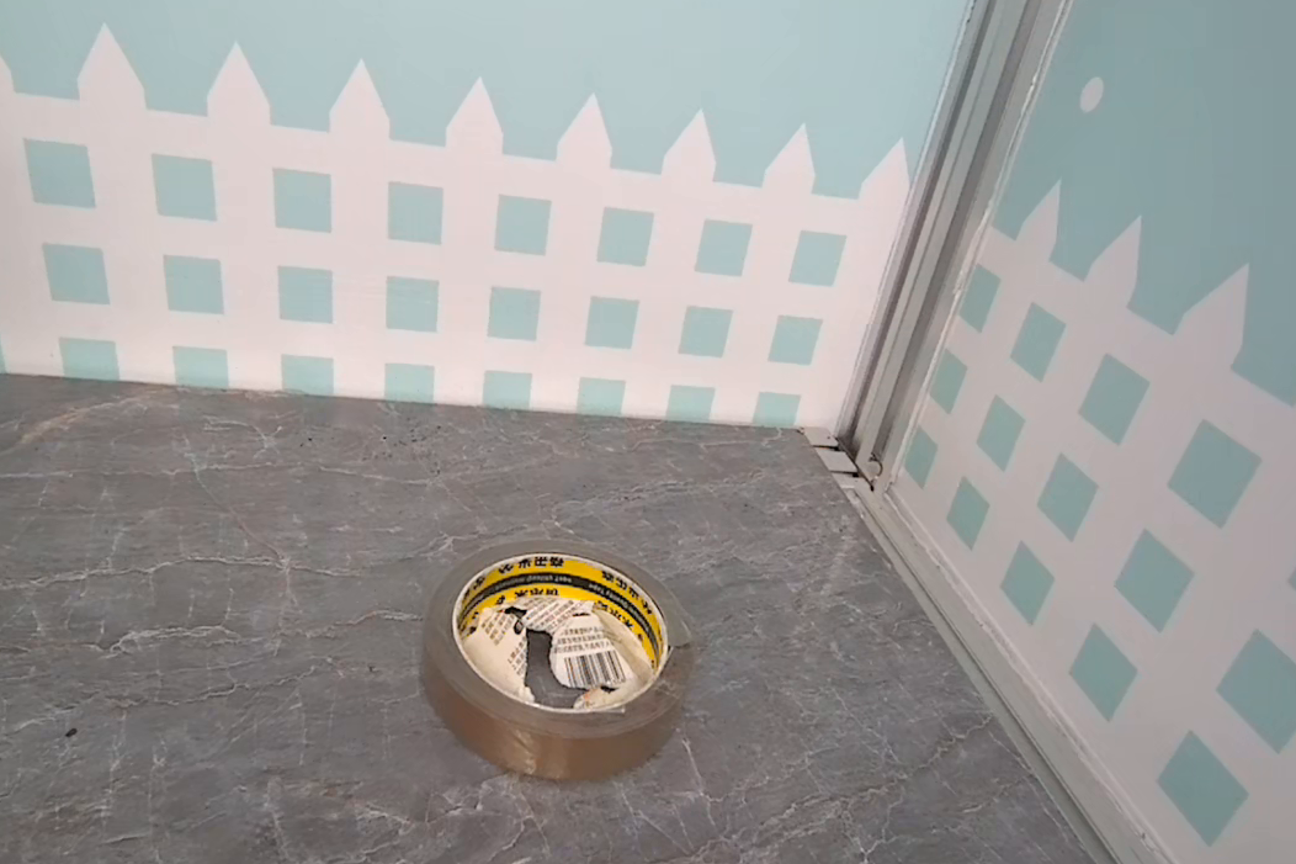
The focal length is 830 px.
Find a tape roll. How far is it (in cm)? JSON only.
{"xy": [532, 740], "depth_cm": 27.1}
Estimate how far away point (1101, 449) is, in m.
0.39
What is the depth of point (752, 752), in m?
0.30
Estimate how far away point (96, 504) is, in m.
0.36
